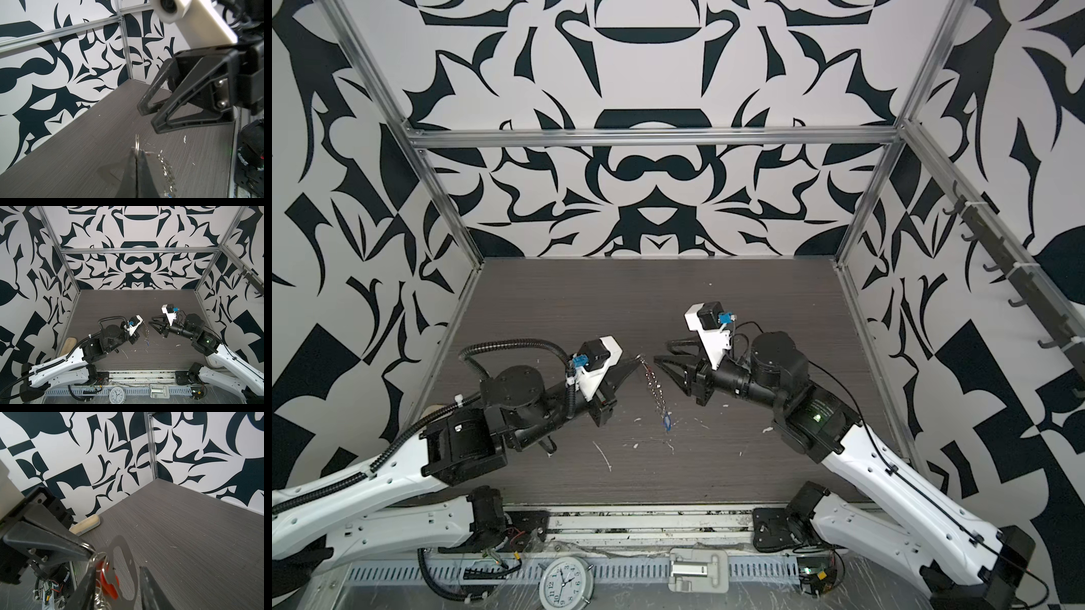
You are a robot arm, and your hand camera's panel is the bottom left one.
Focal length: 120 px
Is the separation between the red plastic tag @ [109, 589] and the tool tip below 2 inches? yep
